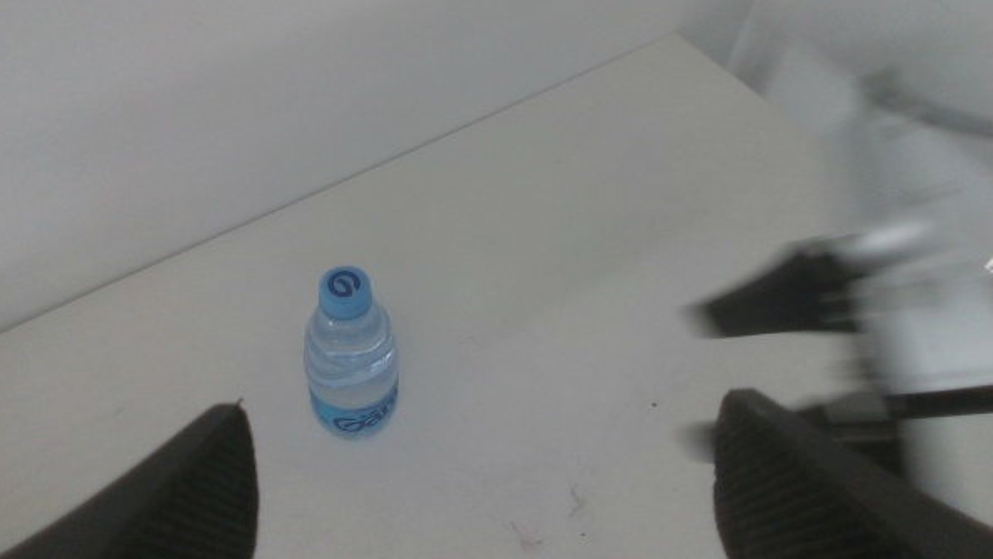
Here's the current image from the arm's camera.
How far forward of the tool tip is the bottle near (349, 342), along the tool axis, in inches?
12.8
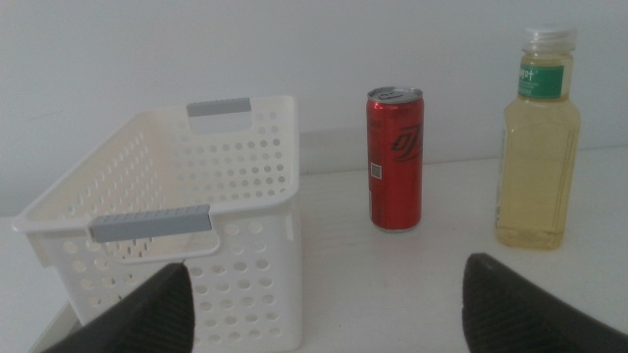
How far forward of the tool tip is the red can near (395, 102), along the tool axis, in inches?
12.1
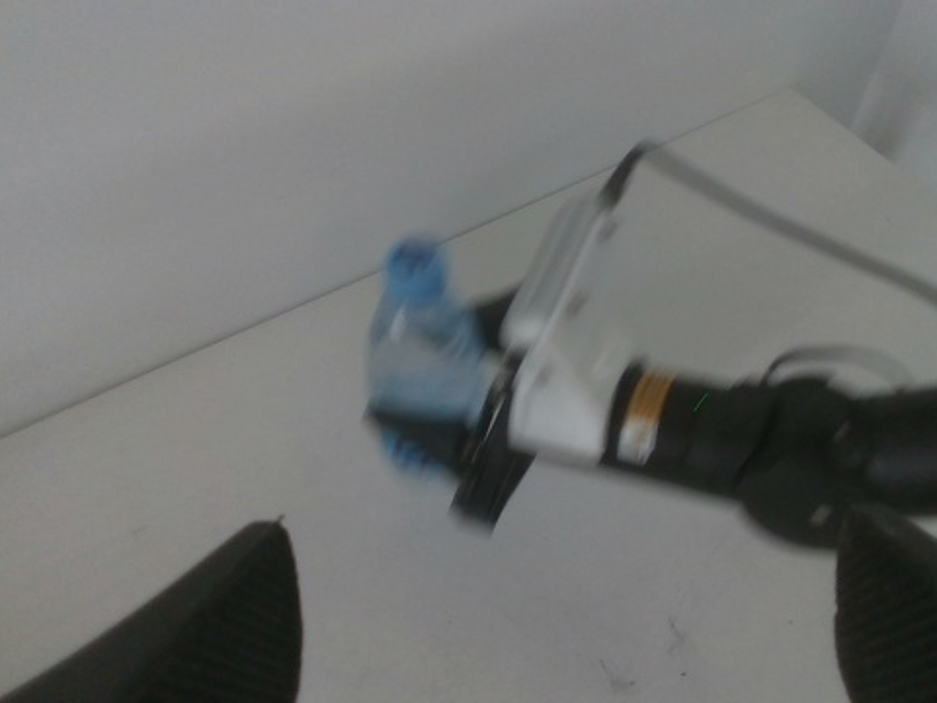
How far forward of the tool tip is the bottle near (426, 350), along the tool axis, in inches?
12.8
